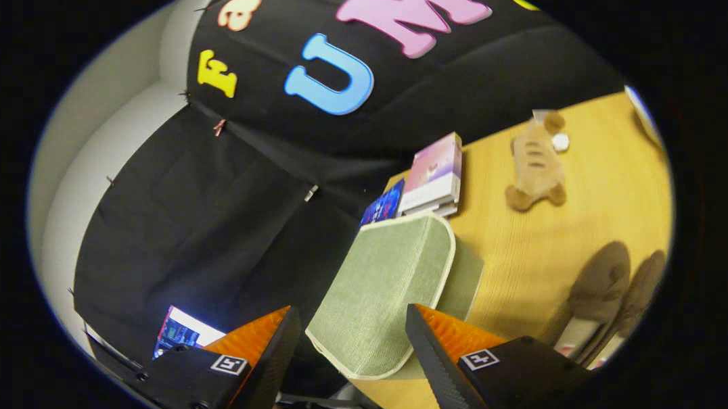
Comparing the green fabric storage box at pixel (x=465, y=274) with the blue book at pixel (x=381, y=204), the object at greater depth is the blue book.
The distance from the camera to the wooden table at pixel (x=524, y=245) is 30.3 cm.
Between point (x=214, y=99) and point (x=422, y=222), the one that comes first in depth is point (x=422, y=222).
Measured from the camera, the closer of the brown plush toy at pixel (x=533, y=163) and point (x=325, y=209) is the brown plush toy at pixel (x=533, y=163).
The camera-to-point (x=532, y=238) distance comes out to 29.5 cm.
